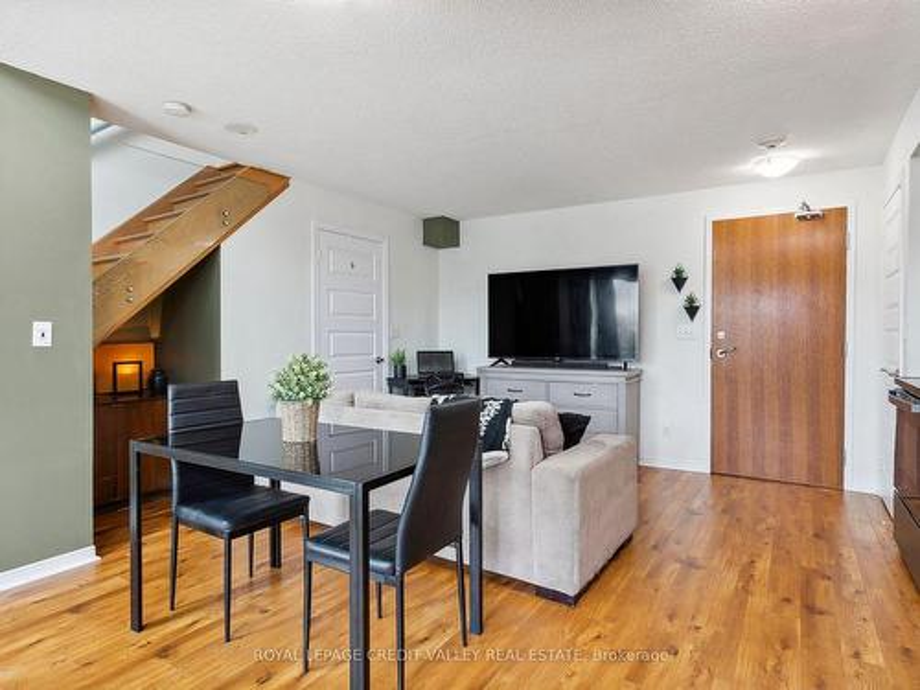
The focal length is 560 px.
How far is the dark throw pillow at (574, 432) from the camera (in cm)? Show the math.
Endpoints: (567, 411), (567, 449)
Physical span ≈ 18.8 cm
Span in the image = 449 - 411 = 38 px
Distance from the camera = focal length · physical span / span in the image = 560 · 18.8 / 38 = 277.1 cm
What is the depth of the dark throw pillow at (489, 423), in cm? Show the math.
Endpoints: (430, 403), (514, 403)
Physical span ≈ 37.5 cm
Span in the image = 514 - 430 = 84 px
Distance from the camera = focal length · physical span / span in the image = 560 · 37.5 / 84 = 250.0 cm
